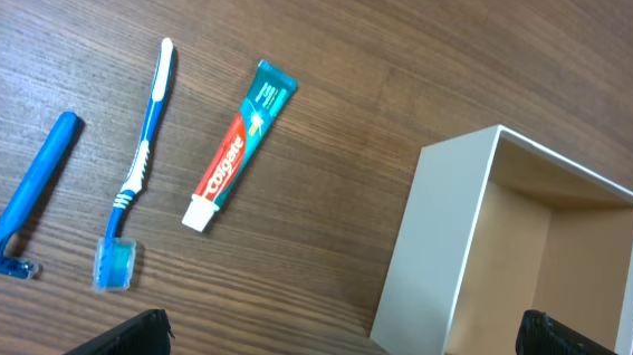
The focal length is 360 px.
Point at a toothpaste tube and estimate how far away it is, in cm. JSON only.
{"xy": [274, 86], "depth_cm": 29.4}
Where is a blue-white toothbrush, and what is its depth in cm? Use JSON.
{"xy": [115, 255], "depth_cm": 24.7}
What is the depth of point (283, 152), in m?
0.30
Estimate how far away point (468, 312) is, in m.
0.36
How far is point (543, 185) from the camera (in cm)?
34.6
